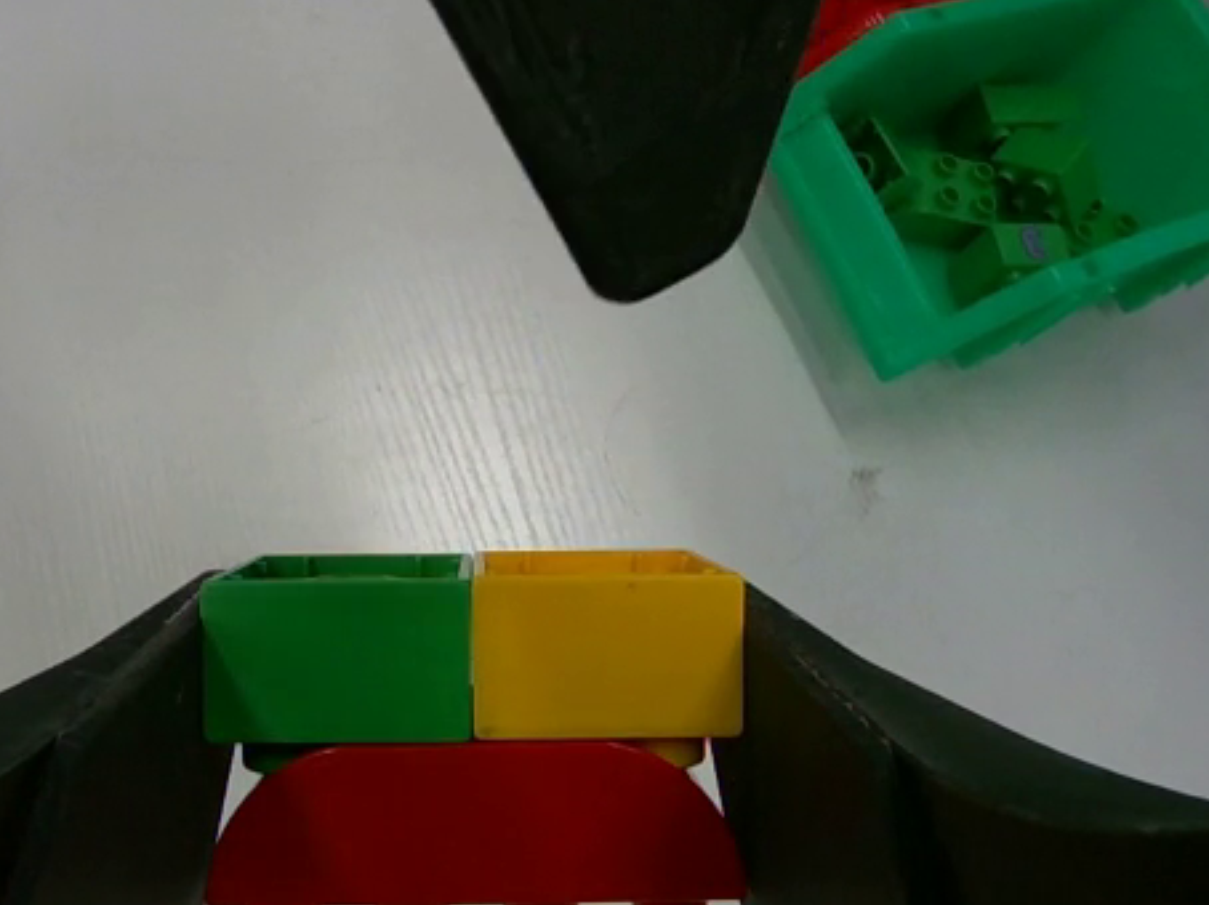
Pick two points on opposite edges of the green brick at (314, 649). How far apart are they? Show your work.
Real size ≈ 3.0 cm
Edge pixels: (207, 652), (468, 647)
Size in the image = √((468 - 207)² + (652 - 647)²) = 261 px
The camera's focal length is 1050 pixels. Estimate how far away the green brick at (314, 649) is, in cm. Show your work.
Distance = focal length × real size / size in the image = 1050 × 3.0 / 261 = 12.1 cm
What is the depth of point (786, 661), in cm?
10.7
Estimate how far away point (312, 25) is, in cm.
44.6
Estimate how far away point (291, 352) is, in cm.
38.5
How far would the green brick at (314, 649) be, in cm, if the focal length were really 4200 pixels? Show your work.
Distance = focal length × real size / size in the image = 4200 × 3.0 / 261 = 48.3 cm
